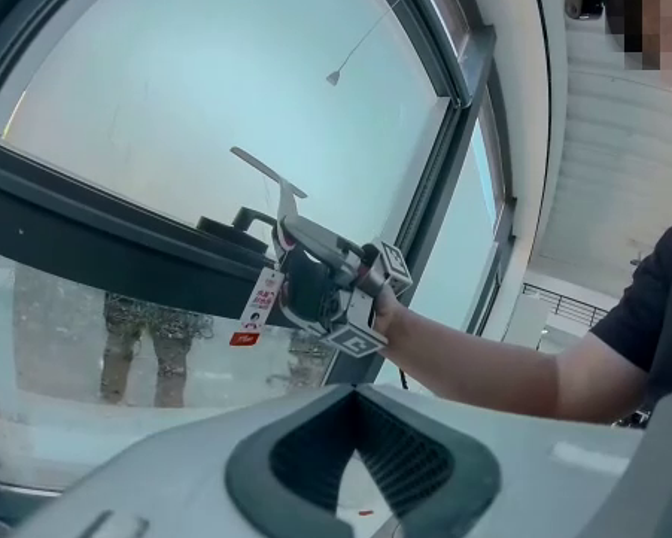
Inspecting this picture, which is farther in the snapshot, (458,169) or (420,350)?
(458,169)

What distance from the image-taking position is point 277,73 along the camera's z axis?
0.32m

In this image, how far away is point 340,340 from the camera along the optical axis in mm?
253

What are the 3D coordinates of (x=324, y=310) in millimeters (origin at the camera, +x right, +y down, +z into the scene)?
(-14, 50, 263)

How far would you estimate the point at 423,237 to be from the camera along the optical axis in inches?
23.82

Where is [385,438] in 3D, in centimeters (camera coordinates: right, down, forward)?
(2.0, 7.1, 7.9)

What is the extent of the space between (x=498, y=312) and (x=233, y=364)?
318.2 centimetres

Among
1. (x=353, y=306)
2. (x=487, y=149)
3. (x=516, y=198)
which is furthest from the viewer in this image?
(x=516, y=198)

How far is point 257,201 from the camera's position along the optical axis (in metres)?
0.37

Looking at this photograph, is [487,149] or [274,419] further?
[487,149]

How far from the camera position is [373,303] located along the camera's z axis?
266 millimetres

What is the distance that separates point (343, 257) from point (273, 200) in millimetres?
207

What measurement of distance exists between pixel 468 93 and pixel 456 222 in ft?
1.98

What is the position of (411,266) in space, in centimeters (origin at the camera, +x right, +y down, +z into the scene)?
(21.2, -0.9, 60.5)

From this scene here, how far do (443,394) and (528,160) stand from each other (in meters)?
2.11

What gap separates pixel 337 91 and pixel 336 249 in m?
0.38

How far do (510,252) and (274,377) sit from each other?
10.976 ft

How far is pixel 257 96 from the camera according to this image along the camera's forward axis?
12.19 inches

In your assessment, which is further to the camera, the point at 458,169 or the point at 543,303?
the point at 543,303

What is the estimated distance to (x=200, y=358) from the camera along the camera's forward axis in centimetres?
39.3

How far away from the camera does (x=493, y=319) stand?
253.9 centimetres

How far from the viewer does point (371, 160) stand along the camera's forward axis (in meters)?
0.52

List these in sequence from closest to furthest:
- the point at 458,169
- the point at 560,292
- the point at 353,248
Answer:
the point at 353,248, the point at 458,169, the point at 560,292
